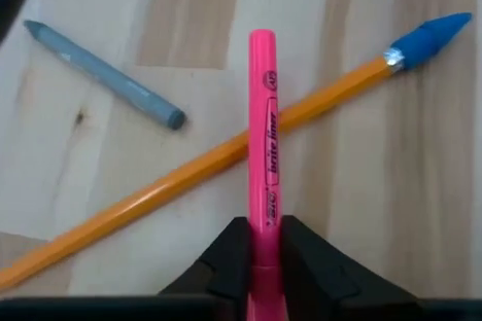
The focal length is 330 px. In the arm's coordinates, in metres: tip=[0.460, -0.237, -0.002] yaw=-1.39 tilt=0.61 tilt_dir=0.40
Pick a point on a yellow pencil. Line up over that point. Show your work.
Yellow pencil: at (183, 180)
Spot straight below the gripper: (267, 234)
Offset right in the image ~ -0.026 m
Offset up in the image ~ 0.017 m
Image right, in the arm's axes = (cos(yaw), sin(yaw)) = (cos(-1.39), sin(-1.39)) = (0.180, -0.984)
Image up, in the arm's axes = (-sin(yaw), cos(yaw)) = (0.984, 0.180)
Move = offset right * image right + offset up * image up = -0.026 * (0.180, -0.984) + 0.017 * (0.984, 0.180) = (0.012, 0.029) m
New position = tip + move = (0.460, -0.237) + (0.012, 0.029) = (0.472, -0.208) m
Length of the move = sqrt(0.012**2 + 0.029**2) = 0.031 m
Lined up to begin with (within 0.02 m)? 0.031 >= 0.02, so no
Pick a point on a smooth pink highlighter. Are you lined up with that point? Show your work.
Smooth pink highlighter: at (264, 142)
Spot straight below the gripper: (267, 234)
Offset right in the image ~ 0.000 m
Offset up in the image ~ 0.024 m
Image right, in the arm's axes = (cos(yaw), sin(yaw)) = (cos(-1.39), sin(-1.39)) = (0.180, -0.984)
Image up, in the arm's axes = (-sin(yaw), cos(yaw)) = (0.984, 0.180)
Move = offset right * image right + offset up * image up = 0.000 * (0.180, -0.984) + 0.024 * (0.984, 0.180) = (0.024, 0.004) m
New position = tip + move = (0.460, -0.237) + (0.024, 0.004) = (0.484, -0.233) m
Length of the move = sqrt(0.024**2 + 0.004**2) = 0.024 m
Lined up (within 0.02 m)? 0.024 >= 0.02, so no
